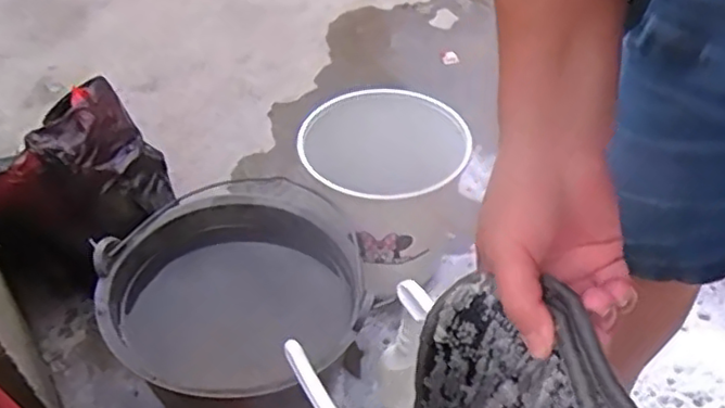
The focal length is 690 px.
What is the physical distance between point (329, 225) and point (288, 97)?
0.631 m

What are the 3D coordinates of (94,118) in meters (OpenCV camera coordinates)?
(-0.380, -0.121, 0.980)

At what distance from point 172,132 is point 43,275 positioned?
490 mm

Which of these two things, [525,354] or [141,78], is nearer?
[525,354]

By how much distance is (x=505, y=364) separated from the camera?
379 mm

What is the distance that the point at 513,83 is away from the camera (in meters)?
0.364

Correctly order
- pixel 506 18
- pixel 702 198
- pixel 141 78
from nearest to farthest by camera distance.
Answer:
1. pixel 506 18
2. pixel 702 198
3. pixel 141 78

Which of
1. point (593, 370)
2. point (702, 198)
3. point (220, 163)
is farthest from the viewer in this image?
point (220, 163)

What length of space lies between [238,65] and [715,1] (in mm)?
1241

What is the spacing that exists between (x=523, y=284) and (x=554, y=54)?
120mm

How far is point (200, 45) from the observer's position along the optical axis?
1633mm

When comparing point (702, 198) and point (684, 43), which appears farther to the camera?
point (702, 198)

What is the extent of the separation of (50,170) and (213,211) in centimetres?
24.4

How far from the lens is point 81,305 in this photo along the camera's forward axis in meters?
1.077

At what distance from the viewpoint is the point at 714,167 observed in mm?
501

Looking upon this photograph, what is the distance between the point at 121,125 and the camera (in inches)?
40.66

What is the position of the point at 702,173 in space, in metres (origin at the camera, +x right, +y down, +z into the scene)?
(0.251, -0.023, 0.509)

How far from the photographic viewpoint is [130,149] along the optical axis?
3.373ft

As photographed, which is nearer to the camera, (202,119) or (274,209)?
(274,209)

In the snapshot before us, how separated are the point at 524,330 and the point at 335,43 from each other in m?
1.323

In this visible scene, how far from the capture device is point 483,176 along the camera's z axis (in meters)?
1.263

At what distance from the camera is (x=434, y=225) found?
1.010 meters

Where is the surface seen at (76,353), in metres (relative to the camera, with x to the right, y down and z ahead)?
(-0.423, 0.221, 1.020)
